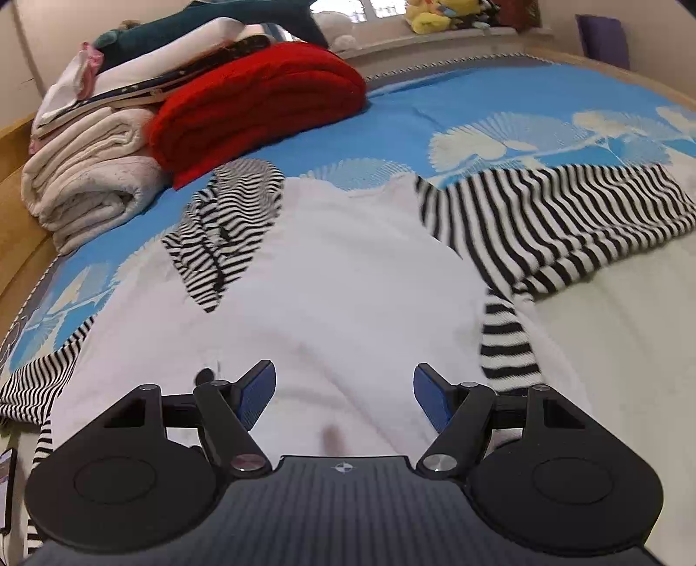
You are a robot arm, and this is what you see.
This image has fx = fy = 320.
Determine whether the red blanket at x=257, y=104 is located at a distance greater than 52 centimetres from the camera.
Yes.
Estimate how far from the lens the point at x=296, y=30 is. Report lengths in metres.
0.742 metres.
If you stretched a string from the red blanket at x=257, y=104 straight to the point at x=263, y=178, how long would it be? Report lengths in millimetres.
342 millimetres.
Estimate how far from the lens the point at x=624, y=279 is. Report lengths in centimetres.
21.3 centimetres.
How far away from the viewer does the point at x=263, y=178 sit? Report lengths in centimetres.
50.3 centimetres.
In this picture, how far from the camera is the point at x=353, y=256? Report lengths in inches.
12.6 inches.
